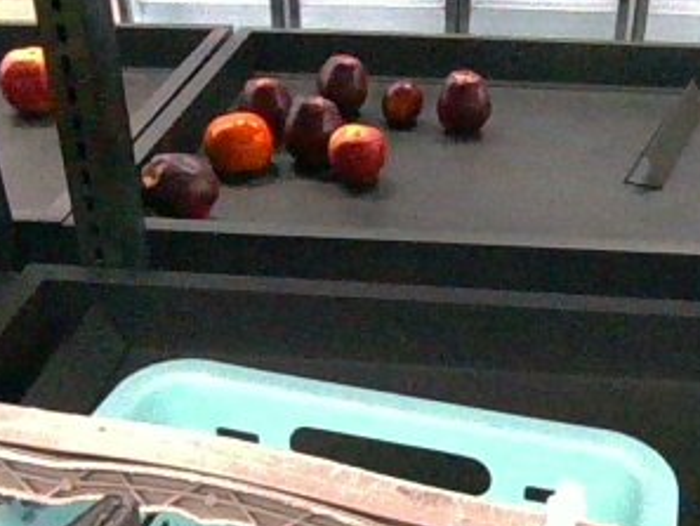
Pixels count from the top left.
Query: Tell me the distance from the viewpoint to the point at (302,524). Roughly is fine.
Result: About 10 inches.
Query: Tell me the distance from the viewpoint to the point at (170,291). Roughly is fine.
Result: About 34 inches.
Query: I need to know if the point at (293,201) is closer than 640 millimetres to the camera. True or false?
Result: False.
